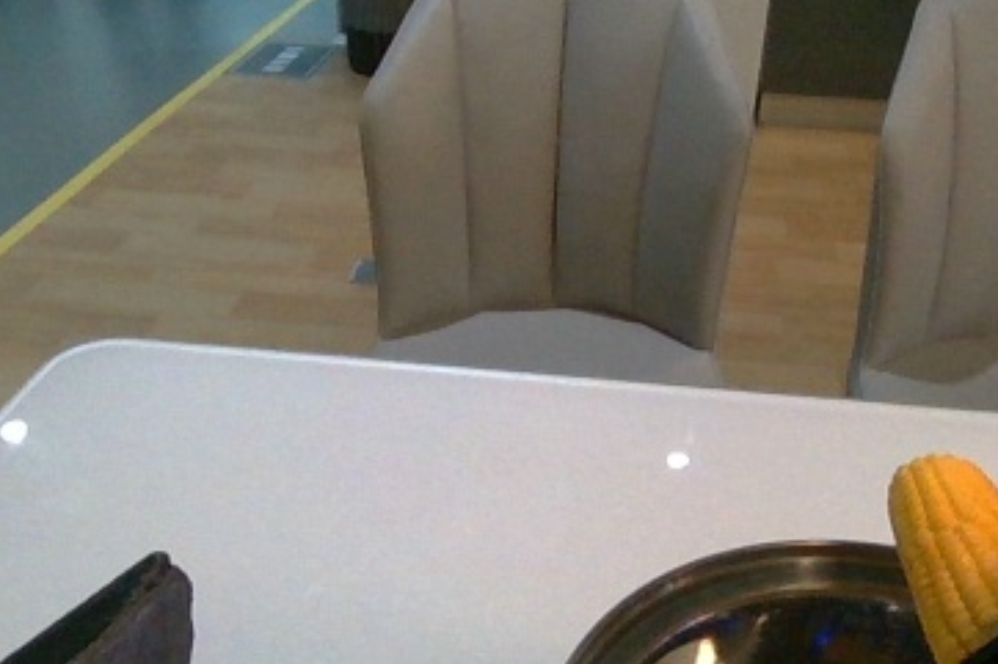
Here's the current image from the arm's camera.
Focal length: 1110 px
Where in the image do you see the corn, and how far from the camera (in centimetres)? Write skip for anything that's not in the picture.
(974,566), 32.9 centimetres
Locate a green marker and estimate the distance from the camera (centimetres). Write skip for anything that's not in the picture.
skip
